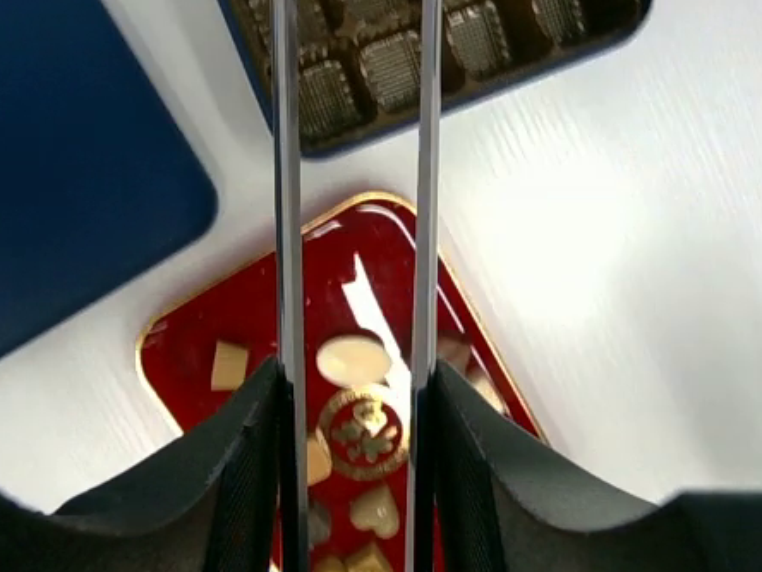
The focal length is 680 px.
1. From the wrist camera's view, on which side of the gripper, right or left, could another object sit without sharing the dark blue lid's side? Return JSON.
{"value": "right"}
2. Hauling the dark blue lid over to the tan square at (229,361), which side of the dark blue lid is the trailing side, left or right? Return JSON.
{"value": "left"}
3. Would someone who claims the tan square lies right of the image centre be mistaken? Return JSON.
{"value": "yes"}
